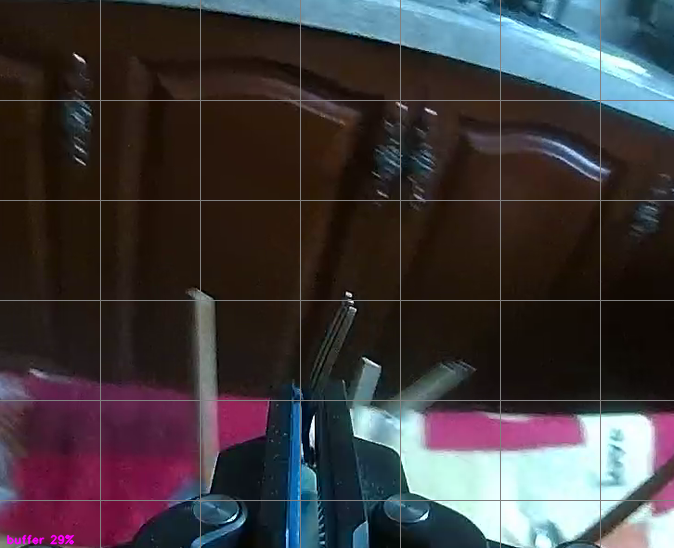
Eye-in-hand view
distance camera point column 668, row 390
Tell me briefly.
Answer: About 1.117 m.
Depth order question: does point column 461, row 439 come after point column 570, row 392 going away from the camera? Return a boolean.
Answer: False
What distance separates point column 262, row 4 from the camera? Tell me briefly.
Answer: Roughly 0.574 m from the viewpoint.
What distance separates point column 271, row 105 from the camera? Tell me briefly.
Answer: Maybe 0.667 m.
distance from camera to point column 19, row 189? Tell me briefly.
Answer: Estimated at 0.690 m.
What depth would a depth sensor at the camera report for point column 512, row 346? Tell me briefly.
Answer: 0.974 m.
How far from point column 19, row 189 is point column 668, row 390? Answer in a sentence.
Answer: I'd say 1.313 m.
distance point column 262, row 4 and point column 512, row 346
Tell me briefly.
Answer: approx 0.701 m
